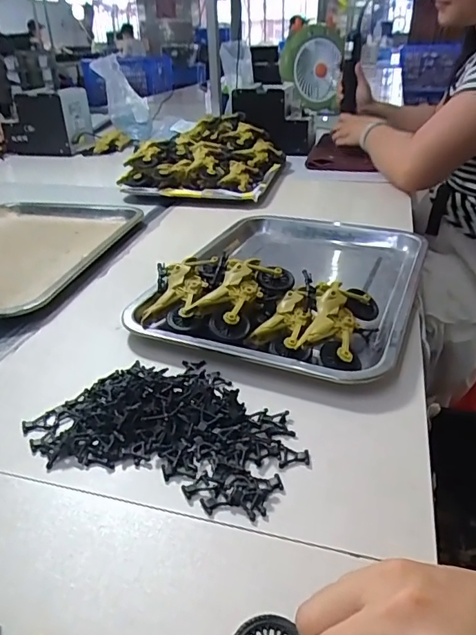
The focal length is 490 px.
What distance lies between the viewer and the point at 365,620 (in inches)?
6.96

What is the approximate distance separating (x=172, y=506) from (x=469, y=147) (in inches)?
32.26

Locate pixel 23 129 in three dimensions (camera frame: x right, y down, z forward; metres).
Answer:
(-0.558, -0.488, 1.260)

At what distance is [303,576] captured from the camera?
0.268 metres

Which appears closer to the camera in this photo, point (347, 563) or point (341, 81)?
point (347, 563)

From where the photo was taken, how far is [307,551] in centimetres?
27.9

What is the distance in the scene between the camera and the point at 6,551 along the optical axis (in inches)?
11.11

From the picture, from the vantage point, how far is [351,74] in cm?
118.6

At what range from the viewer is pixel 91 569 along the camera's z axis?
27.3 cm

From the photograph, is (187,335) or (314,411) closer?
(314,411)

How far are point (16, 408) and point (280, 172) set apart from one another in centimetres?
82.0

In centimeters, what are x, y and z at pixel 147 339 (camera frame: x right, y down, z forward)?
(-8.4, 2.1, 45.1)

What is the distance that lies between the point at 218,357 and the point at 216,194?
1.569 ft

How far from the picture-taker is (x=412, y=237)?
2.131 feet

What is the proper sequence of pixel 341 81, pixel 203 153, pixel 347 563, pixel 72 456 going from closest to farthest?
pixel 347 563, pixel 72 456, pixel 203 153, pixel 341 81

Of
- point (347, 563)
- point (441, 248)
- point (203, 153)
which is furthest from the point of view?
point (441, 248)

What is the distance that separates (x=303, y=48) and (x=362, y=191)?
3.281ft

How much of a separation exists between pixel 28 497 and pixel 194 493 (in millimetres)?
108

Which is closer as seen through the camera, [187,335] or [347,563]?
[347,563]

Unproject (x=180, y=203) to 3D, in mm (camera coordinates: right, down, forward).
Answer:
(-100, -199, 845)

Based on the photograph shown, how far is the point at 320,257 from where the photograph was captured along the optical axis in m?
0.695

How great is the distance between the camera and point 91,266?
0.615 m

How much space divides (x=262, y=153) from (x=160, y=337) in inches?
26.15
